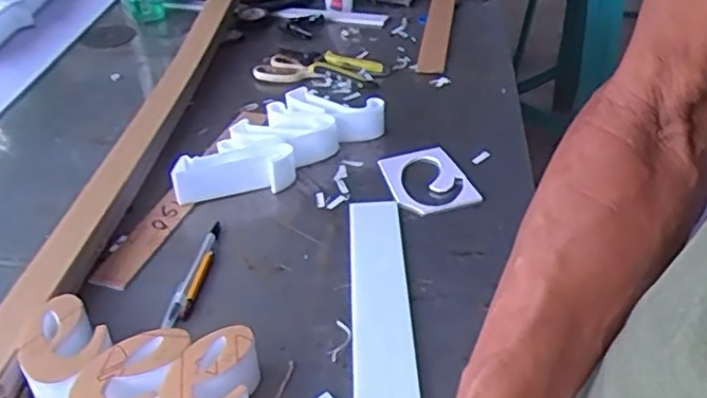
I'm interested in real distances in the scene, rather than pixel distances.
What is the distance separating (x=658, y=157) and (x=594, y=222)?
0.165ft

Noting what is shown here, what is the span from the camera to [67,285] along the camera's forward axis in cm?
61.7

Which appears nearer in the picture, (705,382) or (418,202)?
(705,382)

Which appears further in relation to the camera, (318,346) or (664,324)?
(318,346)

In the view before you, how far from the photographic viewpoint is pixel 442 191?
72.9 cm

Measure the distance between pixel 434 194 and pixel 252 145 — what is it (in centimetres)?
20.7

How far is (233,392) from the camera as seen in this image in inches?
18.84

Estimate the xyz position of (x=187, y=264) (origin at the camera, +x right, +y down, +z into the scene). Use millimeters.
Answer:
(-162, 64, 658)

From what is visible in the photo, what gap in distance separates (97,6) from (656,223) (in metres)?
1.15

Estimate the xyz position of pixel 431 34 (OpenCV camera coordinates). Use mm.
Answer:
(122, -258, 1055)

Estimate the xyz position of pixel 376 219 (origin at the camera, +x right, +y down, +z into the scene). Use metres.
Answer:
(0.023, 0.021, 0.690)

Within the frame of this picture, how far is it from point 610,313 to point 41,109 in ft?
2.61

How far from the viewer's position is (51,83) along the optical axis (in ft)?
3.18

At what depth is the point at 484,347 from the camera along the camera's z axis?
32.4cm

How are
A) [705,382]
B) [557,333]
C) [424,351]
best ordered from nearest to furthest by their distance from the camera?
1. [705,382]
2. [557,333]
3. [424,351]

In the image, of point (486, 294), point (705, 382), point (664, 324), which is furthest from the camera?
point (486, 294)

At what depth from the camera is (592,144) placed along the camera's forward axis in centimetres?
34.8

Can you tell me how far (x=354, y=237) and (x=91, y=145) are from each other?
372 millimetres

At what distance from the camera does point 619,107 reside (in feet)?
1.13

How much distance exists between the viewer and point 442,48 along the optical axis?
101.4cm

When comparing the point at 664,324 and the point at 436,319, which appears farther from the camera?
the point at 436,319

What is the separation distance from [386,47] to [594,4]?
1003 mm

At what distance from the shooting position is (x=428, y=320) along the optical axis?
0.58 meters
